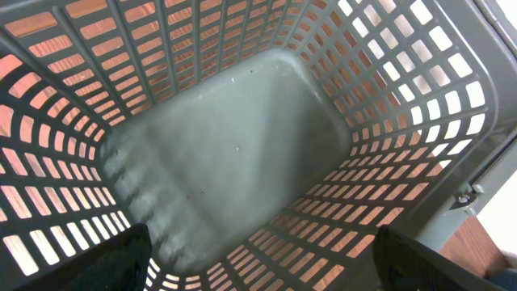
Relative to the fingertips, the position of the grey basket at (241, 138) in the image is higher.
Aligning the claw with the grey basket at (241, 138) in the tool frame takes 2.4 centimetres left and 8.1 centimetres down.
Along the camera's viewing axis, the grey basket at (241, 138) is 37.0 centimetres out.
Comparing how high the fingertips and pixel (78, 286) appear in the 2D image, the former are higher.
